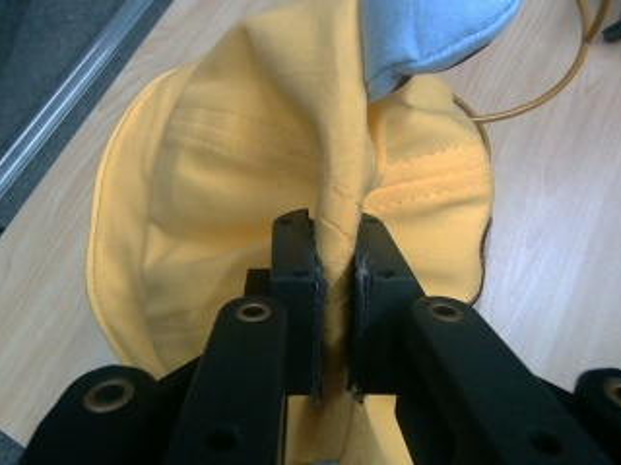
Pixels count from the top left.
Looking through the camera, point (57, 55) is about 49.7 in away.
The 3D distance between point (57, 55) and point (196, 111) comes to 55.8 in.
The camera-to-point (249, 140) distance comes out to 6.3 in.
